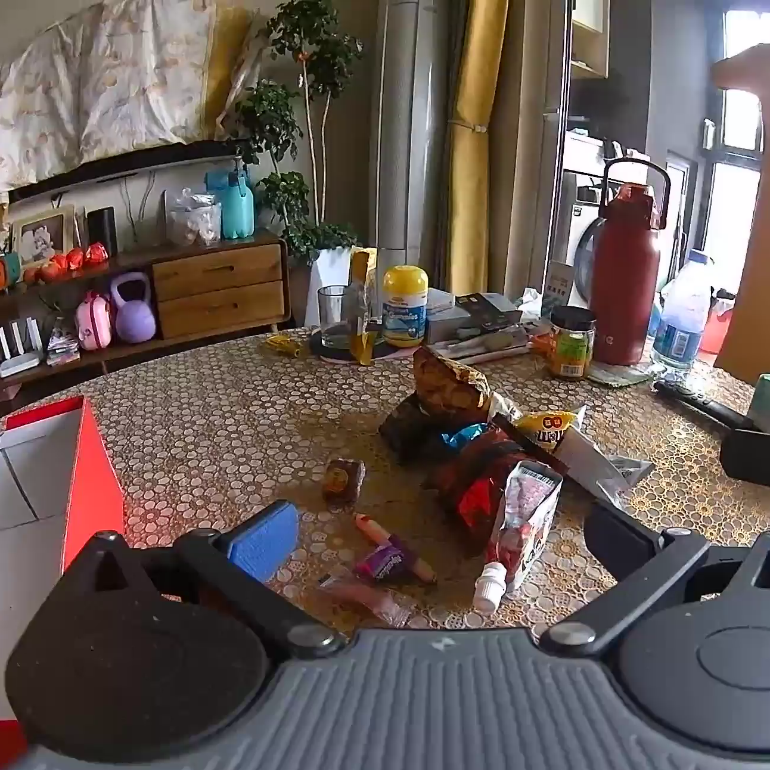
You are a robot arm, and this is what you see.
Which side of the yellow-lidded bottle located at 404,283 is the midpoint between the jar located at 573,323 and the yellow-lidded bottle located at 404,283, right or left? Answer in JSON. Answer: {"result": "right"}
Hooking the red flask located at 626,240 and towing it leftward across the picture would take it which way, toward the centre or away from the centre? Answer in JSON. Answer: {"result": "toward the centre"}
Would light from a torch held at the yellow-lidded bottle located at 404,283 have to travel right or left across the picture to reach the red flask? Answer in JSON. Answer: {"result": "right"}
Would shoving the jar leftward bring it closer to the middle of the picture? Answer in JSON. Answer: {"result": "yes"}
